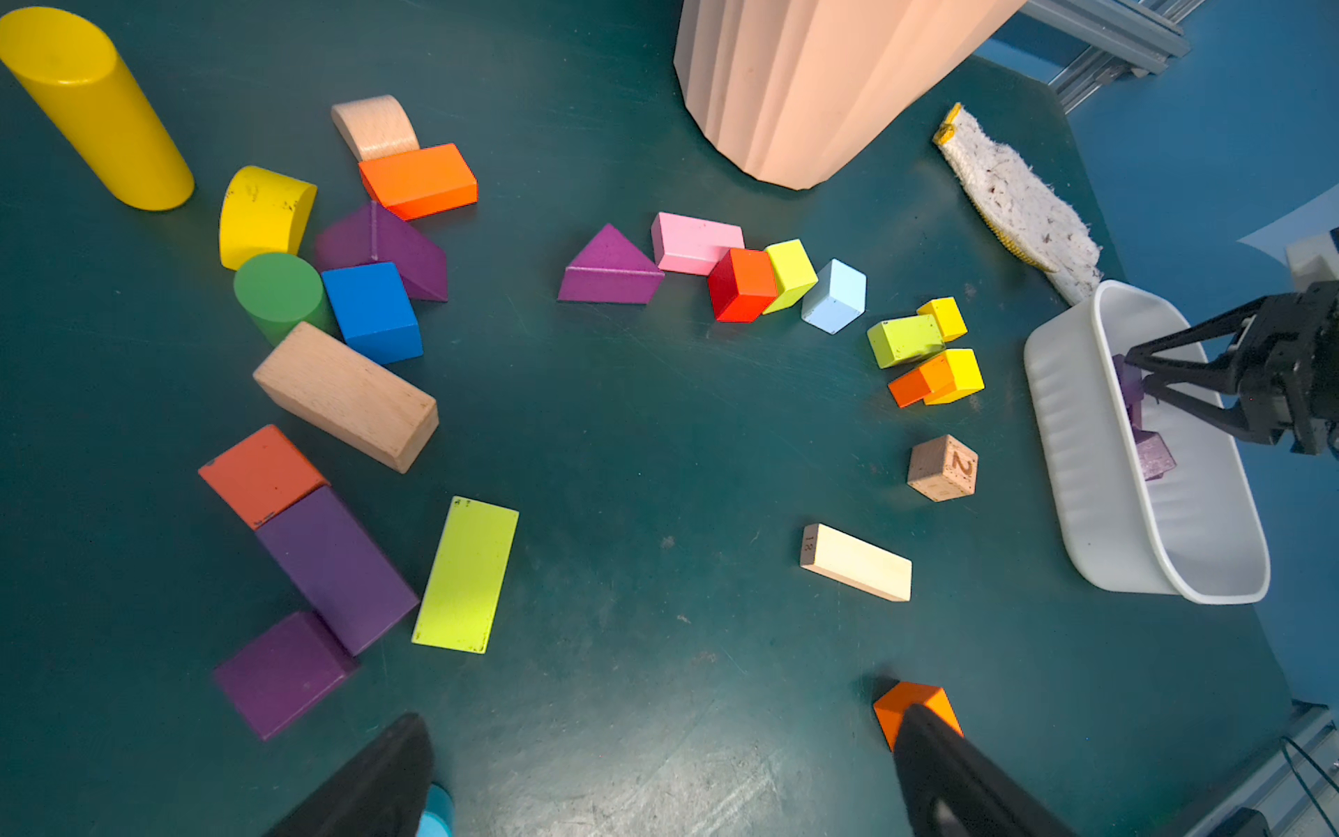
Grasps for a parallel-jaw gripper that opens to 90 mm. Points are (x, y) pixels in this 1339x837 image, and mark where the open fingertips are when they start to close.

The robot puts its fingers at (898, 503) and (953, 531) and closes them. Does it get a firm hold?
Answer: No

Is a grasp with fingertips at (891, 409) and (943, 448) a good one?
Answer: No

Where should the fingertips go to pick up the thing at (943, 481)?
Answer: [[895, 451], [960, 515]]

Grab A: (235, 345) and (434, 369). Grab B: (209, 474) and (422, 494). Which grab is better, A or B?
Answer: A

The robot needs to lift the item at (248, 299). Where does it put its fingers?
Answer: [[219, 332], [447, 350]]

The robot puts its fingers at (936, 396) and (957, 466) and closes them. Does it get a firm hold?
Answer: No

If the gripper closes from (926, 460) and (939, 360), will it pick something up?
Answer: No

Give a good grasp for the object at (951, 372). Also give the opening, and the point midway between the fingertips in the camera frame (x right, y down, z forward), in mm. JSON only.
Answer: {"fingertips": [[914, 349], [934, 417]], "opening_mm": 51, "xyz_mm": [200, -51, 355]}

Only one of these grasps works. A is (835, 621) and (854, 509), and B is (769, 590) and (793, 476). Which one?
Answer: A

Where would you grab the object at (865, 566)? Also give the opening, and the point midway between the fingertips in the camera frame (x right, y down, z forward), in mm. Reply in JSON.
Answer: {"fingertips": [[847, 605], [855, 527]], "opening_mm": 46, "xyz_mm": [121, 65, 295]}

